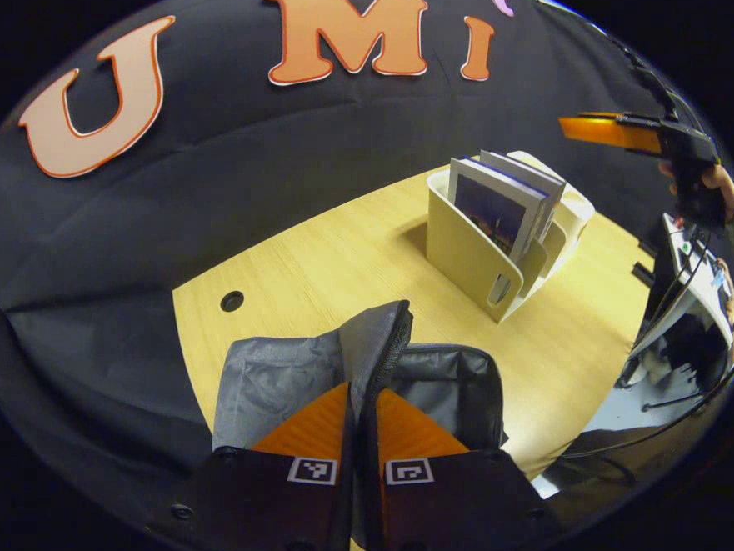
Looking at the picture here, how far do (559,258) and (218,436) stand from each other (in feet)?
2.334

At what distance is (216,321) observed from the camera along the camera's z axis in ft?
1.563

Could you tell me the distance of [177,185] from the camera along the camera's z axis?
389 mm

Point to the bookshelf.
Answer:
[481,266]

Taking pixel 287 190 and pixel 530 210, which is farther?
pixel 287 190

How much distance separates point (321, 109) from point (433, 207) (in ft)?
1.060

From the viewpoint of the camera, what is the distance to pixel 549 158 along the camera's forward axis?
1.082 metres

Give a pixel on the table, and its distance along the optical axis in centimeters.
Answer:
[342, 249], 59.7 centimeters

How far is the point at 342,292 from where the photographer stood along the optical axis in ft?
1.668

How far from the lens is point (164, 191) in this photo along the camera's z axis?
1.238ft

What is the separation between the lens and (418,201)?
2.388ft

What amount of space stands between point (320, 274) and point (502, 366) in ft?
1.313

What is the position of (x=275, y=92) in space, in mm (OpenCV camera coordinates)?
(-161, -382, 355)

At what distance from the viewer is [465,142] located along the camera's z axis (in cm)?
77.2

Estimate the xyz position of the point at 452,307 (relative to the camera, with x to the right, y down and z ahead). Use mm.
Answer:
(156, 65, 463)

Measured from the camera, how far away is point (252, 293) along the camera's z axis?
0.522 metres

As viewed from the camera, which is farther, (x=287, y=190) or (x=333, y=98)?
(x=287, y=190)

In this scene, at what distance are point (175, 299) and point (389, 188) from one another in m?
0.684

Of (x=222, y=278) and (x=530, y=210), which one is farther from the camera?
(x=222, y=278)
